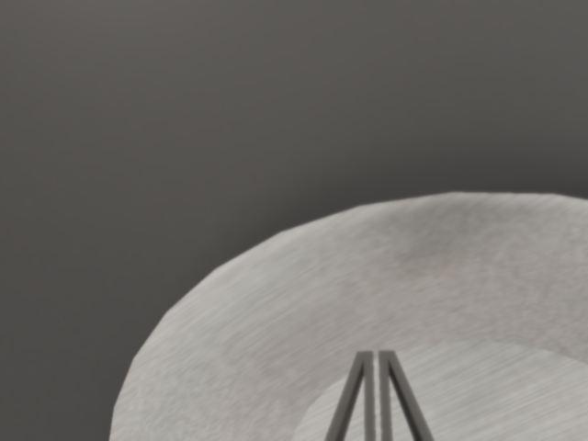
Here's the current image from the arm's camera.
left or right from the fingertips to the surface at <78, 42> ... left
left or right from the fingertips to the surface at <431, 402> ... right
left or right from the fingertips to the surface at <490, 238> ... right
